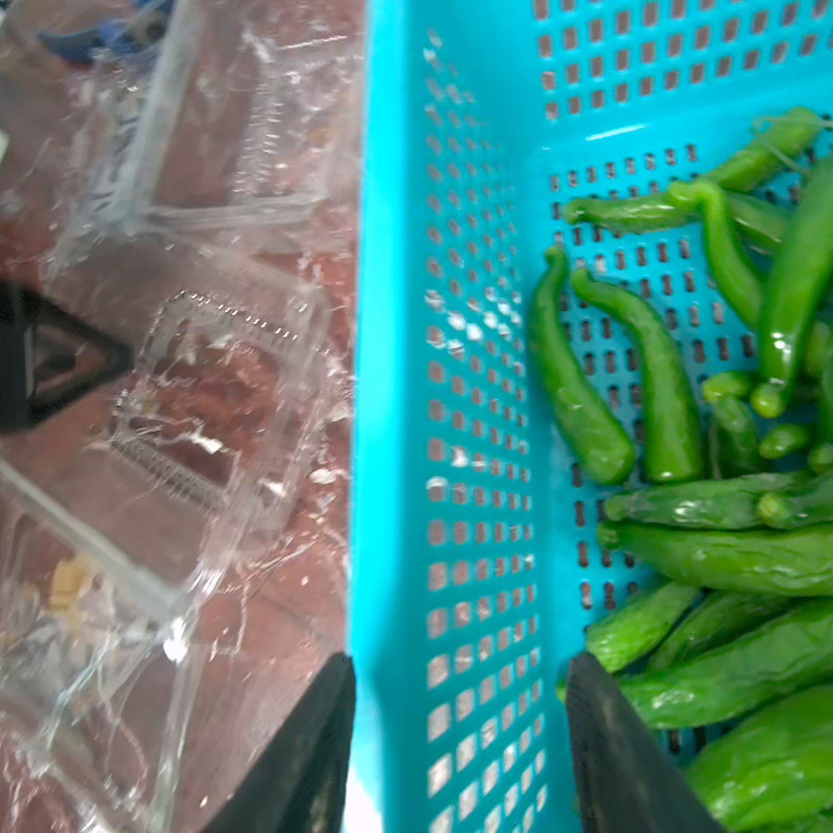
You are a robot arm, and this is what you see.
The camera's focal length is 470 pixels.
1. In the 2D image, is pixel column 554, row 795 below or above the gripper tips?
below
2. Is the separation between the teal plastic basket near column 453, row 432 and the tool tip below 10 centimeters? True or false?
true
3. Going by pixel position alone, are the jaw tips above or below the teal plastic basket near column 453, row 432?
below
